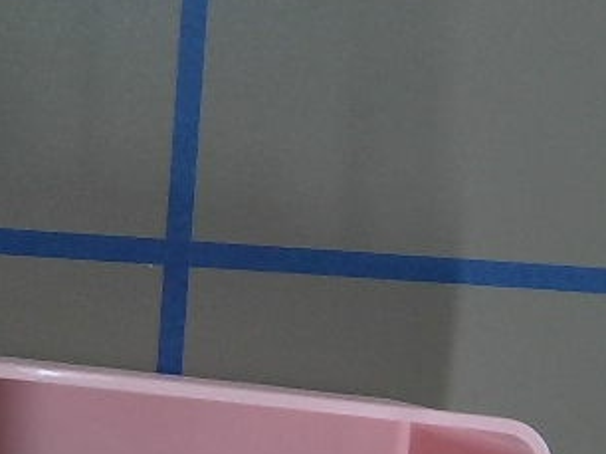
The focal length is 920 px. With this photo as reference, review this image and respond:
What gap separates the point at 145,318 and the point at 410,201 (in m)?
0.114

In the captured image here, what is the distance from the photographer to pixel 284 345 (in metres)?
0.361

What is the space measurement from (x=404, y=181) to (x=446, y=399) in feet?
0.290

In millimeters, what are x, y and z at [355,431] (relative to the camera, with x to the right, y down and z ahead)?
(21, 81, 362)

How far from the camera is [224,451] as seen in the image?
0.353 metres

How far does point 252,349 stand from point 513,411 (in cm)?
10.8

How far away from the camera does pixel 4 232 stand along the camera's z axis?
346 millimetres

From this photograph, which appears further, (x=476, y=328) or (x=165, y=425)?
(x=476, y=328)

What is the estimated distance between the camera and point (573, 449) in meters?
0.378

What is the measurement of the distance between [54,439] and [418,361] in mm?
147

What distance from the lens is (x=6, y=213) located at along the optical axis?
1.137ft

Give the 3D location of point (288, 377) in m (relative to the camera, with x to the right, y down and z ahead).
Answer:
(-0.006, 0.060, 0.361)

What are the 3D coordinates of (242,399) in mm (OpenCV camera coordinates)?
(-17, 48, 252)

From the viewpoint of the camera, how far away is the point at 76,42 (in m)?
0.354

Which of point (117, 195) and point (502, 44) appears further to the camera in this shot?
point (502, 44)

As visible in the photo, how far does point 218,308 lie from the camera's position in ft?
1.174

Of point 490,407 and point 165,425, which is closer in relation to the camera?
point 165,425

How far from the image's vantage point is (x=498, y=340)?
1.231ft

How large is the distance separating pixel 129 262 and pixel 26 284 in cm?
4.1

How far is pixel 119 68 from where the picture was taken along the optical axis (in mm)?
356

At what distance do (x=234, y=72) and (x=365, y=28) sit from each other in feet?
0.176
